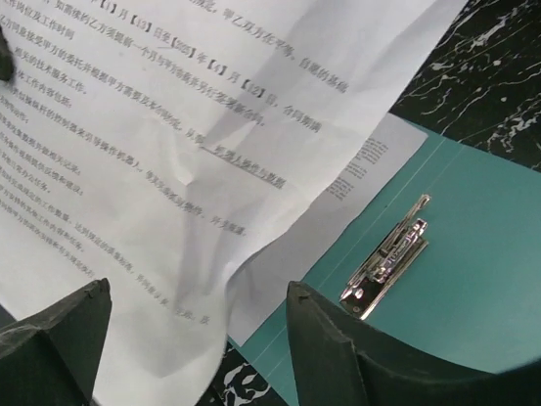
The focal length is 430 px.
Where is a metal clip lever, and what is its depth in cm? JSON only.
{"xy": [404, 244], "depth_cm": 39.7}
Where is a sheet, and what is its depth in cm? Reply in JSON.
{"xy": [125, 168], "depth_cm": 17.8}
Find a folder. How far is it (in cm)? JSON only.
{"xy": [511, 293], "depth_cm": 35.0}
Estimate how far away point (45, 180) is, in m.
0.20
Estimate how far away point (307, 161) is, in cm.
15.4
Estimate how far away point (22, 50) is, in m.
0.19
